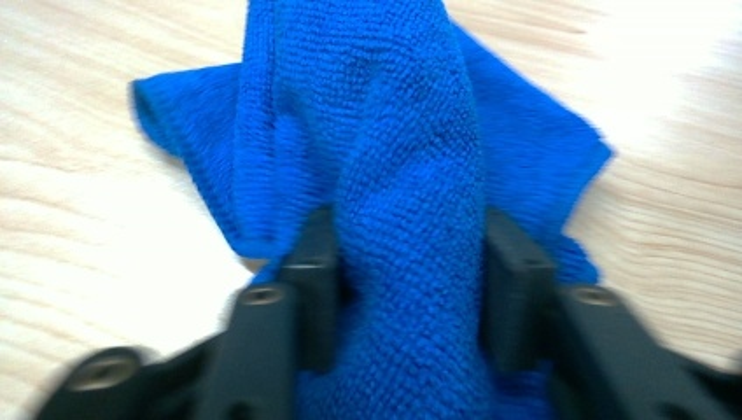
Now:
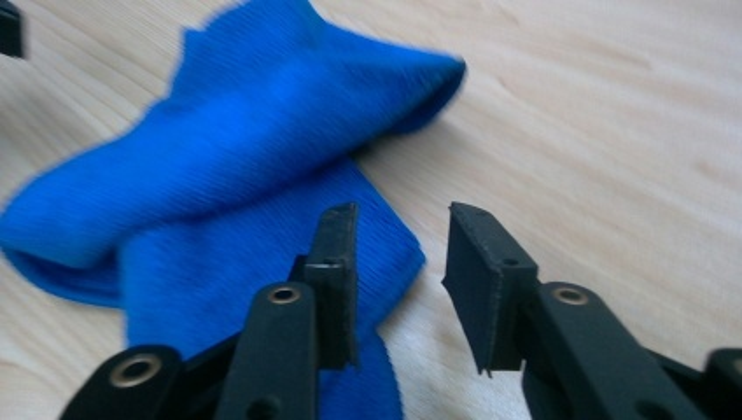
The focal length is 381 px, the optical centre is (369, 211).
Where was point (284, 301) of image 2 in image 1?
on the gripper
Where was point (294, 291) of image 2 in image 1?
on the gripper
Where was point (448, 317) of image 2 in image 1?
out of view
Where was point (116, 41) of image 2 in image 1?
out of view
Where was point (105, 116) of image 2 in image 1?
out of view
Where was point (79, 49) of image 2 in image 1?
out of view
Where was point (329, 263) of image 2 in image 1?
on the gripper
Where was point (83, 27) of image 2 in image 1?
out of view
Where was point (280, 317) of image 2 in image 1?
on the gripper
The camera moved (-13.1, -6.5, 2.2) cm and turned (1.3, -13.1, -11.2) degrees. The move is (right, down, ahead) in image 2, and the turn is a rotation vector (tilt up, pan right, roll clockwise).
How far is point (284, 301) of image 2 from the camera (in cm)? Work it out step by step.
Same point in image 1: it moves with the camera, so can't triangulate
Depth by eye ~ 6.6 cm
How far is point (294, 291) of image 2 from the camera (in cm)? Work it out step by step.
Same point in image 1: it moves with the camera, so can't triangulate
Depth by eye ~ 6.9 cm
